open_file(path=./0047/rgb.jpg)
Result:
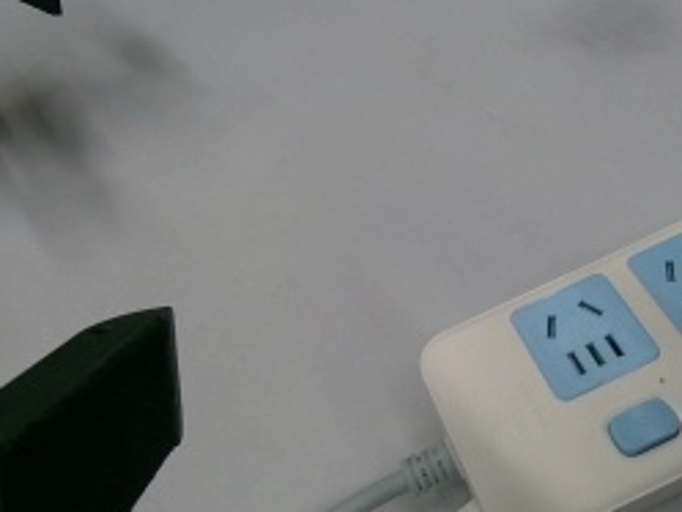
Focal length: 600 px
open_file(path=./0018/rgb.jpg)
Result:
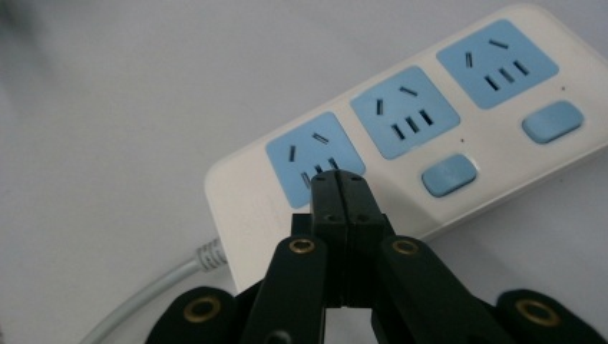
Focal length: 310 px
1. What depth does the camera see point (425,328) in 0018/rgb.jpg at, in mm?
It's about 49 millimetres away.
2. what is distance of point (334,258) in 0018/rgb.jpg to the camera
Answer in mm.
Estimated at 75 millimetres.
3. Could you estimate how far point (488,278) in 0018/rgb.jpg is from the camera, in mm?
Roughly 126 millimetres.
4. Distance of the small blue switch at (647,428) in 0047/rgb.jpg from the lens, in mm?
It's roughly 154 millimetres from the lens.
